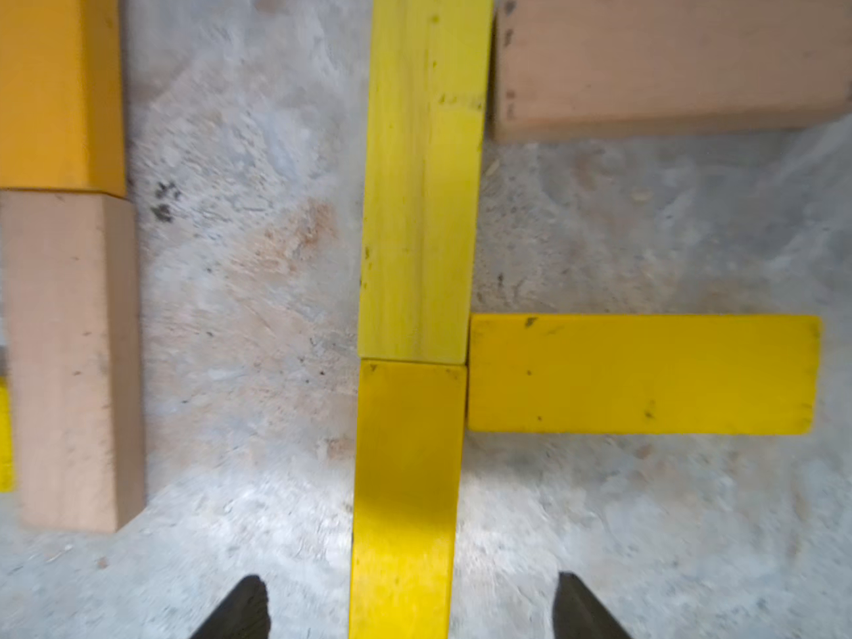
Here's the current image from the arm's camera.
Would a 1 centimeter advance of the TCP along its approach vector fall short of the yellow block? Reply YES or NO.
YES

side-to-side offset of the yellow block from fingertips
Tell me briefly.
For the yellow block: 0.1 centimeters to the left.

